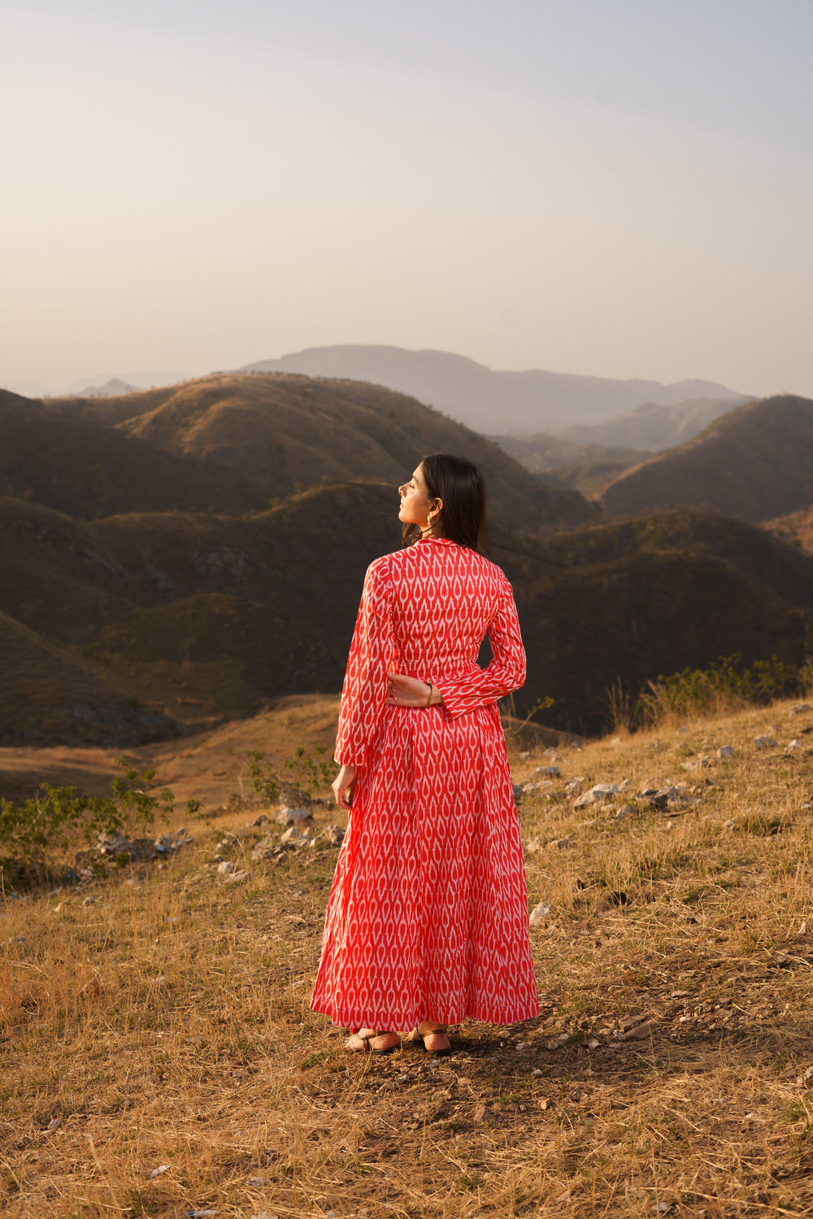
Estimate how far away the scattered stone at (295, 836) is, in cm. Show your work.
Opposite edges: (281, 834), (312, 841)
Actual size ≈ 21.8 cm
Apparent size = √((312 − 281)² + (841 − 834)²) = 32 px
Focal length ≈ 900 px
Distance = focal length × actual size ÷ apparent size = 900 × 21.8 ÷ 32 = 613.1 cm
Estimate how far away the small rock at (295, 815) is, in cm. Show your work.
Opposite edges: (274, 816), (311, 816)
Actual size ≈ 30.0 cm
Apparent size = 311 − 274 = 37 px
Distance = focal length × actual size ÷ apparent size = 900 × 30.0 ÷ 37 = 729.7 cm
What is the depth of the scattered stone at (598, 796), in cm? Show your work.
Opposite edges: (573, 802), (619, 787)
Actual size ≈ 32.2 cm
Apparent size = √((619 − 573)² + (802 − 787)²) = 48 px
Distance = focal length × actual size ÷ apparent size = 900 × 32.2 ÷ 48 = 603.8 cm
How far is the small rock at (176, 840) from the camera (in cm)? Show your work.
Opposite edges: (155, 851), (188, 832)
Actual size ≈ 30.7 cm
Apparent size = √((188 − 155)² + (851 − 832)²) = 38 px
Distance = focal length × actual size ÷ apparent size = 900 × 30.7 ÷ 38 = 727.1 cm
